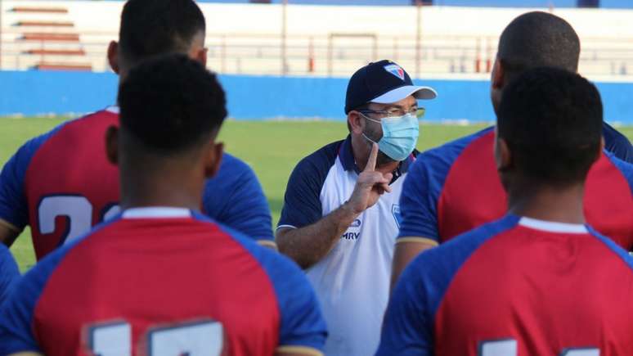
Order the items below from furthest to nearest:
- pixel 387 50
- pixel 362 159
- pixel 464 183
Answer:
pixel 387 50
pixel 362 159
pixel 464 183

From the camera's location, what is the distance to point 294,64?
7244 cm

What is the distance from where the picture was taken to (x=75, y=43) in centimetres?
6556

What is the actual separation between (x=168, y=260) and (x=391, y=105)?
4.68m

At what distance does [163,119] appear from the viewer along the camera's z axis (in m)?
4.49

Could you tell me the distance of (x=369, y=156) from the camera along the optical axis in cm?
894

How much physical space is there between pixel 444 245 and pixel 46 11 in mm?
74661

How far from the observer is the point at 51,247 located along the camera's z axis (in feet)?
20.9

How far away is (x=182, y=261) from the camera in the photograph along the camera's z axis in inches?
177

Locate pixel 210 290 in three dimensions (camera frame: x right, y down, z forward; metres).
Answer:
(-0.23, 0.25, 4.47)

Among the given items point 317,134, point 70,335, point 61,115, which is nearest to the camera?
point 70,335

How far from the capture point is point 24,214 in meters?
6.48

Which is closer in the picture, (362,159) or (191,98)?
(191,98)

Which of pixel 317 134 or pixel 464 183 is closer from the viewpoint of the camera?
pixel 464 183

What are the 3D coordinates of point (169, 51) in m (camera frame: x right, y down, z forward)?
(-0.44, -0.38, 6.13)

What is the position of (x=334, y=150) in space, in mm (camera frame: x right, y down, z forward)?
(78, -119, 9031)

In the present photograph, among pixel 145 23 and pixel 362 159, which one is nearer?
pixel 145 23

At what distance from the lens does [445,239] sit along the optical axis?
19.3 ft

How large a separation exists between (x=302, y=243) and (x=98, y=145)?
2.22 m

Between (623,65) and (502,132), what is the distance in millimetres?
70732

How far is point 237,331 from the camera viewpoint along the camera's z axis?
4469 mm

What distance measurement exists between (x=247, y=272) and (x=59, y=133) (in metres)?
1.96

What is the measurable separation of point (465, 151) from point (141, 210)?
160 centimetres
